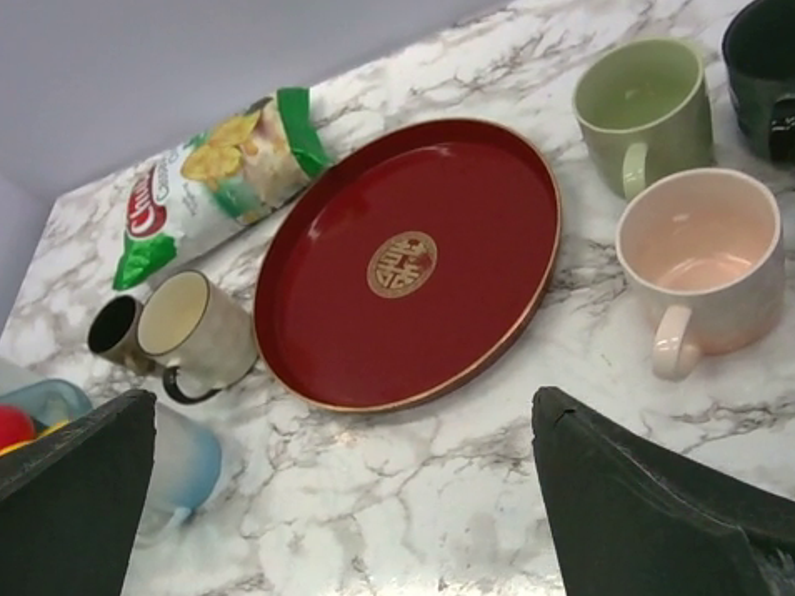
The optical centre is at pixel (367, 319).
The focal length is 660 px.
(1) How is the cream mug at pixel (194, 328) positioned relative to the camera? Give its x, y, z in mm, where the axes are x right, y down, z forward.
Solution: (-151, 8, 568)
